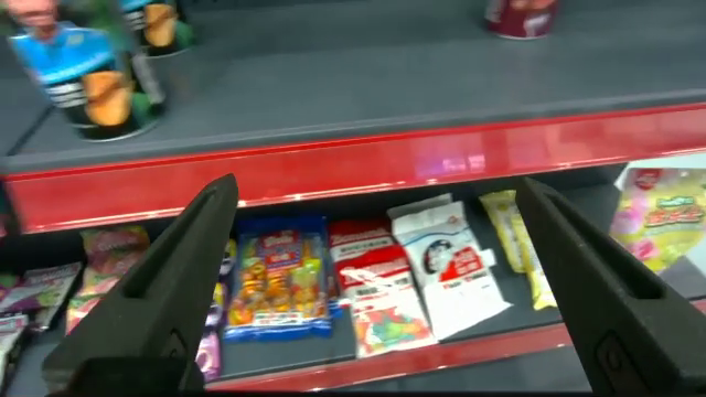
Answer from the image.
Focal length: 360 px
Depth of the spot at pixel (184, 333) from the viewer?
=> 8.5 cm
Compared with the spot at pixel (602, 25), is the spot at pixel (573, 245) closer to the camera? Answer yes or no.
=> yes
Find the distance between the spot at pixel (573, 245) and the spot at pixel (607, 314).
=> 1.9 cm
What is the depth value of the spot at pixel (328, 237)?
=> 69.1 cm
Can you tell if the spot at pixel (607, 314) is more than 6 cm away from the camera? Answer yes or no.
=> yes
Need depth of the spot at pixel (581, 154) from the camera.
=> 26.8 cm
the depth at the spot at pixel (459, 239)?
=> 63.6 cm
